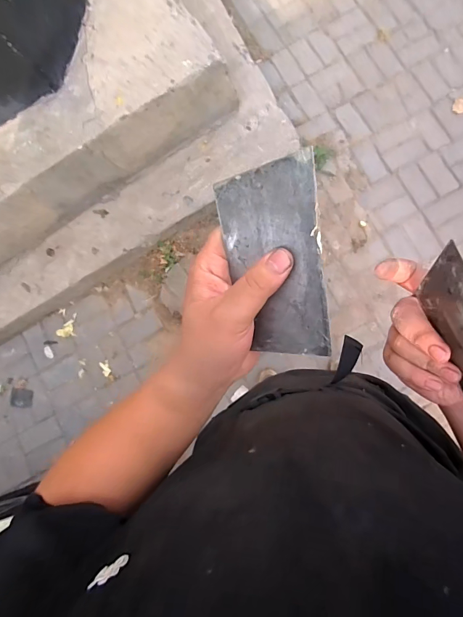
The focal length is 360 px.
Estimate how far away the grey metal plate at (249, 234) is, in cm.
25.7
